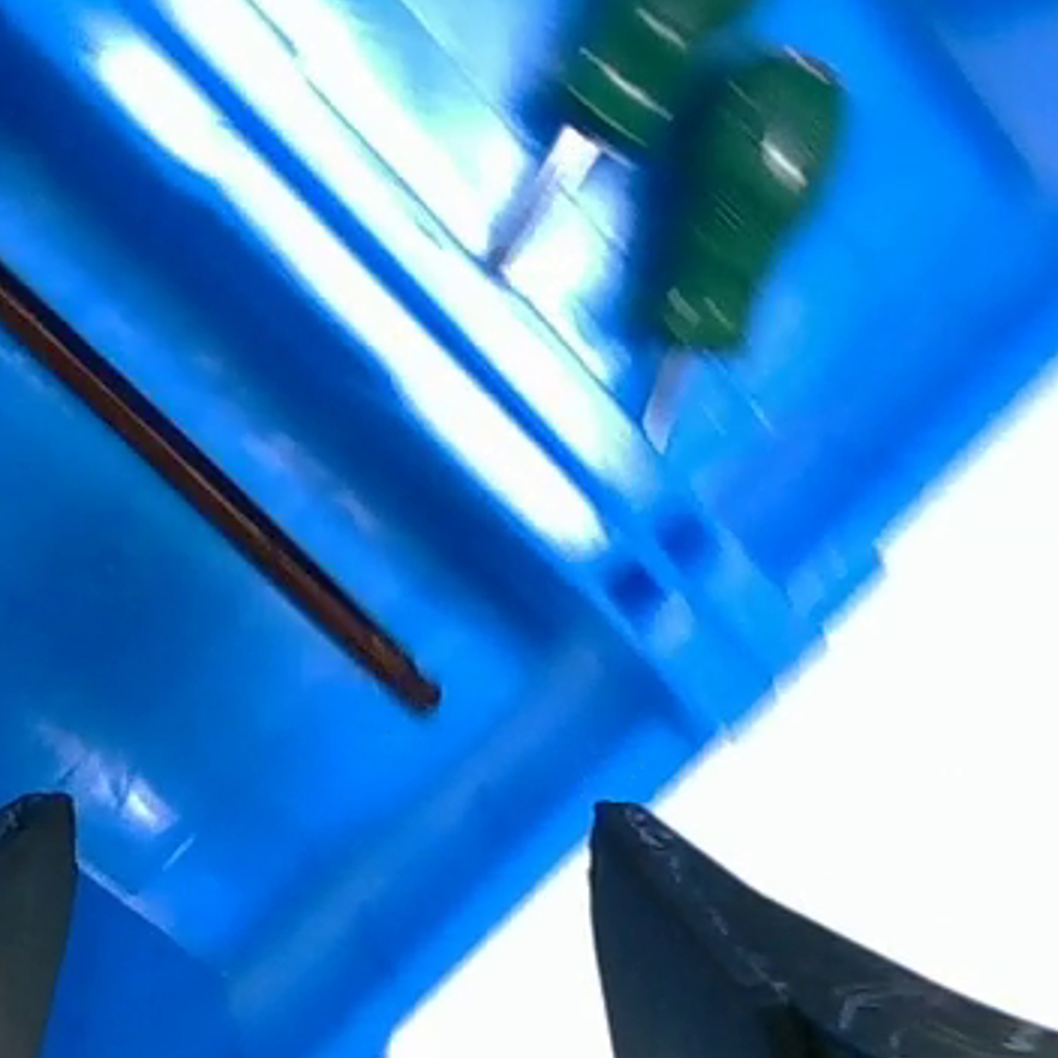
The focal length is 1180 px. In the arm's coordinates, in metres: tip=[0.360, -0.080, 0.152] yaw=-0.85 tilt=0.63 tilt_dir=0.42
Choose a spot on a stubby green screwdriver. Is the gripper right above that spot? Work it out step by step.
Stubby green screwdriver: at (626, 67)
Where the gripper would land: (225, 603)
Gap right in the image ≈ 0.080 m
Gap up in the image ≈ 0.112 m
Image right, in the arm's axes = (cos(yaw), sin(yaw)) = (cos(-0.85), sin(-0.85)) = (0.660, -0.751)
Image up, in the arm's axes = (-sin(yaw), cos(yaw)) = (0.751, 0.660)
Move = gap right × image right + gap up × image up = 0.080 × (0.660, -0.751) + 0.112 × (0.751, 0.660) = (0.137, 0.014) m
Target = tip + move = (0.360, -0.080) + (0.137, 0.014) = (0.497, -0.066) m
Length of the move = √(0.137² + 0.014²) = 0.138 m
Lined up (within 0.02 m)? 0.138 ≥ 0.02, so no
